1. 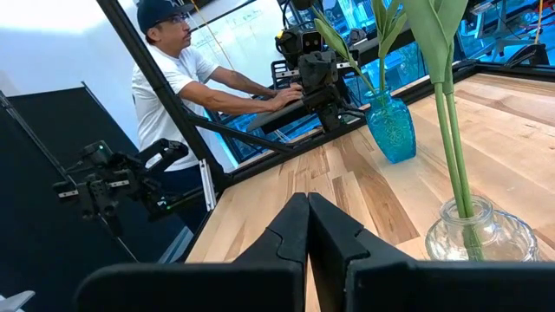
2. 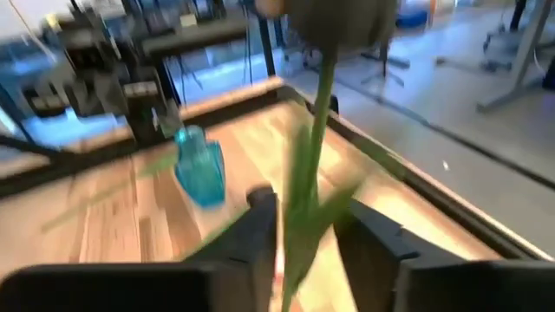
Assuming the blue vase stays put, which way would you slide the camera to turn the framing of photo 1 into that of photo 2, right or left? right
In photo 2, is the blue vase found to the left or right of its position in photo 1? left
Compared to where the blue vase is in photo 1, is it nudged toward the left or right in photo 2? left
